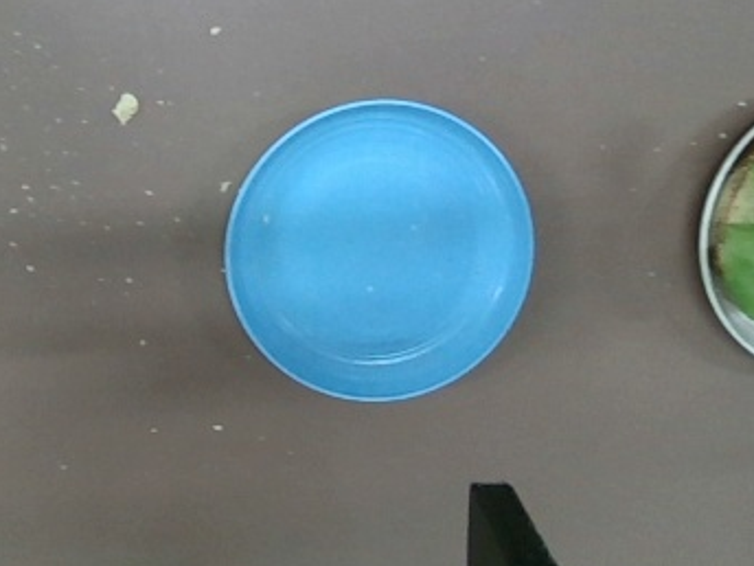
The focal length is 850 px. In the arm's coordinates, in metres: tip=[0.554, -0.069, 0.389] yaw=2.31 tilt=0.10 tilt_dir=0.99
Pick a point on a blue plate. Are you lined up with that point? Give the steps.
Blue plate: pixel (382, 235)
Spot straight below the gripper: (243, 162)
Error right in the picture ≈ 0.091 m
Error up in the picture ≈ -0.050 m
Picture right, in the arm's axes = (cos(yaw), sin(yaw)) = (cos(2.31), sin(2.31)) = (-0.674, 0.739)
Picture up, in the arm's axes = (-sin(yaw), cos(yaw)) = (-0.739, -0.674)
Move = error right × picture right + error up × picture up = 0.091 × (-0.674, 0.739) + (-0.050) × (-0.739, -0.674) = (-0.024, 0.101) m
Target = tip + move = (0.554, -0.069) + (-0.024, 0.101) = (0.530, 0.032) m
Length of the move = √((-0.024)² + 0.101²) = 0.104 m
Lined up (within 0.02 m)? 0.104 ≥ 0.02, so no
